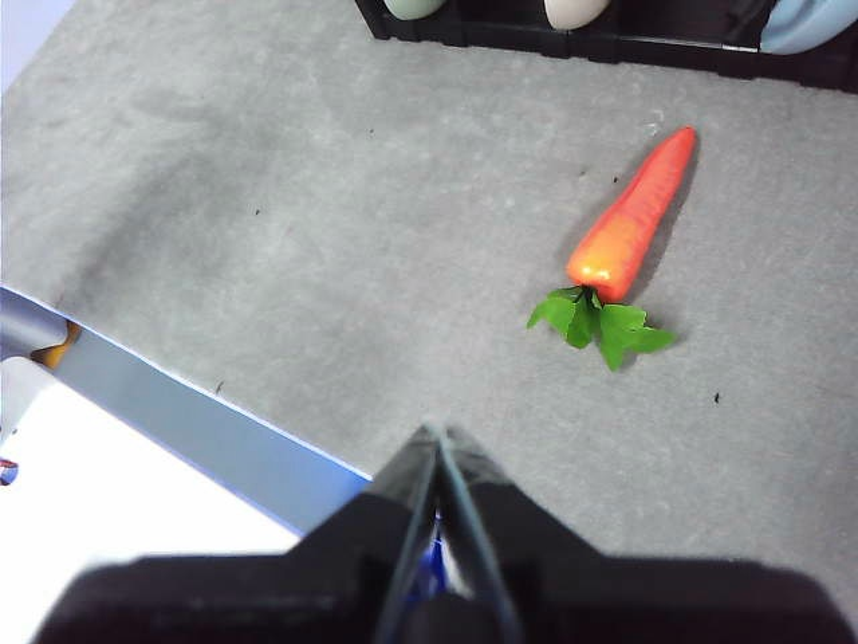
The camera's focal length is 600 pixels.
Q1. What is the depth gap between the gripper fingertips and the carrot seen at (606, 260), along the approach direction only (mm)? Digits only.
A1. 238

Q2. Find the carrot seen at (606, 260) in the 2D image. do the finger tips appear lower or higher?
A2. lower

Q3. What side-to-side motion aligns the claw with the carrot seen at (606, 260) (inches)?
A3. 4.0 right

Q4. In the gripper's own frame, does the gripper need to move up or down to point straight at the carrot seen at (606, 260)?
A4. down

